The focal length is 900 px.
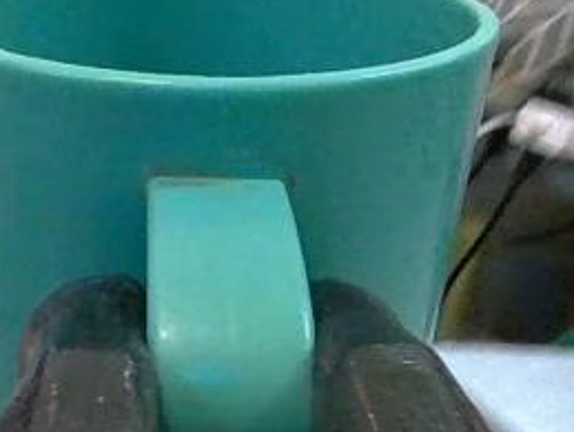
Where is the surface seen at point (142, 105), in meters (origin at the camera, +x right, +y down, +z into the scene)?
(-0.015, -0.012, 0.095)

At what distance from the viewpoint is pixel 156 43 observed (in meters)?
0.18

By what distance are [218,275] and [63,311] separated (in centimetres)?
1.5

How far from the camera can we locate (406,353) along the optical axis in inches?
2.97

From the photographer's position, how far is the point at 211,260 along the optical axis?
0.275 feet

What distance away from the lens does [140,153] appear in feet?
0.32

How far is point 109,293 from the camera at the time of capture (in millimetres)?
85

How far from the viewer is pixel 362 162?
0.11 meters

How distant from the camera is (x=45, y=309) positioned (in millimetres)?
87

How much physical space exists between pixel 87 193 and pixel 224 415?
1.49 inches

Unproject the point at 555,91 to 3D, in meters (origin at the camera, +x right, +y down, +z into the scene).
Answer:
(0.204, -0.096, 0.757)

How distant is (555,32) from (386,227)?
67.3 cm

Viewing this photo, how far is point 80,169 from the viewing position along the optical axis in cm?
10.0

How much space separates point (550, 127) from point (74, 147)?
2.166 ft

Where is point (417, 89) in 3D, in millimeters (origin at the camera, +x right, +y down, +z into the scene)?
(15, -15, 111)

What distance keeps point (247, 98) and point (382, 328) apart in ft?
0.10

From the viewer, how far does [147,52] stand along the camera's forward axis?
179 mm
